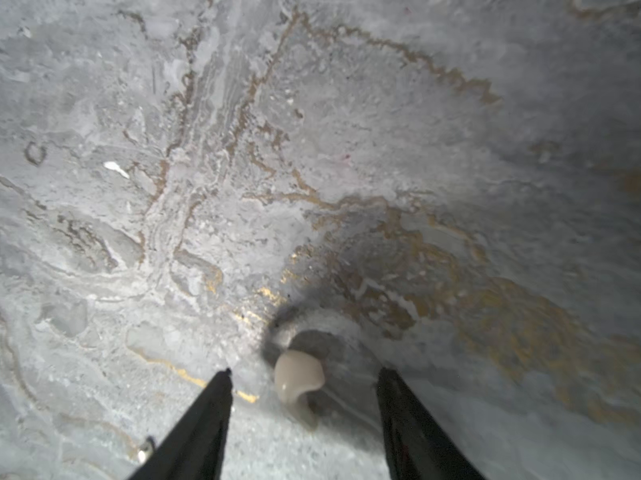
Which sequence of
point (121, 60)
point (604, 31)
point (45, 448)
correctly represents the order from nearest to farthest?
point (604, 31) → point (121, 60) → point (45, 448)

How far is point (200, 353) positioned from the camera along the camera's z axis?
116 mm

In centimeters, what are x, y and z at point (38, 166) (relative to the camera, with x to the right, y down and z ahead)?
(-14.1, -3.4, 12.5)

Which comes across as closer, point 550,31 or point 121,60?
point 550,31

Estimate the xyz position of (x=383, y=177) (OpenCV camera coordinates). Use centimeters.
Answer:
(2.2, -2.1, 9.5)

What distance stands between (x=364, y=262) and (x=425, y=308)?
2.6 cm

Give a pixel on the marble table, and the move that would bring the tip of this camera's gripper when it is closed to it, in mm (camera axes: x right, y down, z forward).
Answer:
(184, 208), offset (-52, -61, 16)

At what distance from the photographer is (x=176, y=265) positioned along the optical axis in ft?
0.376

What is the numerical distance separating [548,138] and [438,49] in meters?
0.043

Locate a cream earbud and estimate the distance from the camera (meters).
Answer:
(296, 380), 0.094 meters

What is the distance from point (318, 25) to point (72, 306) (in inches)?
6.49

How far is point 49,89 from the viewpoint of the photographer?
12.0 centimetres

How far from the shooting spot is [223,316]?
0.112m

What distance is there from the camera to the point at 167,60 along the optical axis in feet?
0.351

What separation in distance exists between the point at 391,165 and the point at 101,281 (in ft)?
0.458

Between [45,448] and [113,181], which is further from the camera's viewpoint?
[45,448]

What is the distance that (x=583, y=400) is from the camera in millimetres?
90

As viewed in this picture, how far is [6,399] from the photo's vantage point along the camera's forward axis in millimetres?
143

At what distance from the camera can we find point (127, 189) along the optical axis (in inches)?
4.57
